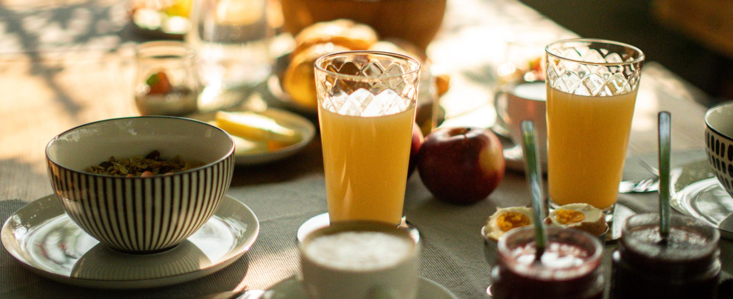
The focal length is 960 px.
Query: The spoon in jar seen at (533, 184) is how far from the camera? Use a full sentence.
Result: Seen from the camera, the spoon in jar seen at (533, 184) lies at a depth of 0.657 metres.
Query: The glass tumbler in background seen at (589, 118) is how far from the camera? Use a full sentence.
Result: Seen from the camera, the glass tumbler in background seen at (589, 118) lies at a depth of 0.785 metres.
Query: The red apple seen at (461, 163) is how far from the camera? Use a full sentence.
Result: Seen from the camera, the red apple seen at (461, 163) lies at a depth of 0.843 metres.
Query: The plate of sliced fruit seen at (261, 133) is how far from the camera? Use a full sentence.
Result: Seen from the camera, the plate of sliced fruit seen at (261, 133) lies at a depth of 0.963 metres.
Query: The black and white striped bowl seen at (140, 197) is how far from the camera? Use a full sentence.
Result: Seen from the camera, the black and white striped bowl seen at (140, 197) lies at a depth of 0.687 metres.
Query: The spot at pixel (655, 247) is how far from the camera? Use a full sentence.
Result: Seen from the camera, the spot at pixel (655, 247) lies at a depth of 0.632 metres.
